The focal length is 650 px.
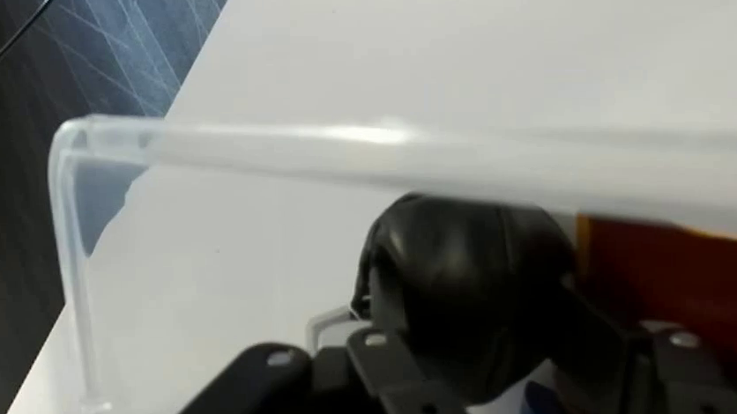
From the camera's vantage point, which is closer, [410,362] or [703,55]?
[410,362]

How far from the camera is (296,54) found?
236mm

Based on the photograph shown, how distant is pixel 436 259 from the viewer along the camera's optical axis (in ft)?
0.48

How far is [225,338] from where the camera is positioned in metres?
0.32

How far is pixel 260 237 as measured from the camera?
27.8 centimetres

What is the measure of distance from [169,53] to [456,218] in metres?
1.61

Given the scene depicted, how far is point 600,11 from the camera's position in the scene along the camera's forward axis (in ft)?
0.52

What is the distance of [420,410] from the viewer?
9.5cm

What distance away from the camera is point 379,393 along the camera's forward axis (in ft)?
0.34

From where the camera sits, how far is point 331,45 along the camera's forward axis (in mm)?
223

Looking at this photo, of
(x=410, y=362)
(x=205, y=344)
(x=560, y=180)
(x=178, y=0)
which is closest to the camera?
(x=410, y=362)

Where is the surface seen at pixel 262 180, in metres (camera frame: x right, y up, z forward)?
(-0.044, 0.011, 0.265)

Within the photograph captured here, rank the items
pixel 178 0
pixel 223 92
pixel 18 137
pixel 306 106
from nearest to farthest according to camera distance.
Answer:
pixel 306 106 < pixel 223 92 < pixel 178 0 < pixel 18 137

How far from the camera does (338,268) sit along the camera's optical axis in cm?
24.7

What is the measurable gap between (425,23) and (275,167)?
8.7 centimetres

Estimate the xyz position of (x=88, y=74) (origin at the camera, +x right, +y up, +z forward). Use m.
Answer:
(-0.832, 0.394, 1.925)

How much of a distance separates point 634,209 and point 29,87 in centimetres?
245.0

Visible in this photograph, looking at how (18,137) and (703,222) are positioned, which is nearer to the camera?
(703,222)

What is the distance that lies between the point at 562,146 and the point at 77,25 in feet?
6.64

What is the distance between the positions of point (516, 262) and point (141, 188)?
0.823ft

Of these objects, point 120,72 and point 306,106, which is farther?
point 120,72

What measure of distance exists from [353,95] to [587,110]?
0.08m

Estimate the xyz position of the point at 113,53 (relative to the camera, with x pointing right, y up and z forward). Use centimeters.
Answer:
(-70.8, 42.6, 179.9)
